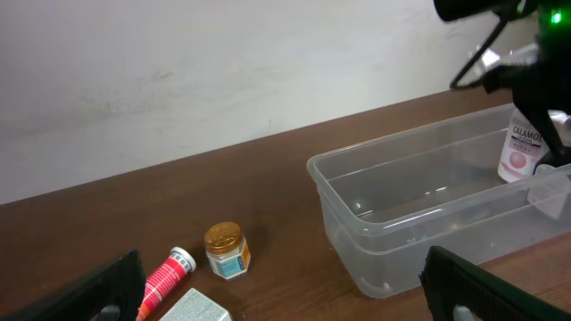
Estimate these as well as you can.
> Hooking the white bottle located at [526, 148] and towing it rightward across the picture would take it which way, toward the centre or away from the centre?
away from the centre
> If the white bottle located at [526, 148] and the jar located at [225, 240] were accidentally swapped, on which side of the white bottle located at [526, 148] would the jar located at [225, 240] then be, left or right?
right
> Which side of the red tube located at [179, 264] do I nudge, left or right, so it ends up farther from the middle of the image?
right
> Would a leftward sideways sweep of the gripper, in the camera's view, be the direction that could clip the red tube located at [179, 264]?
yes
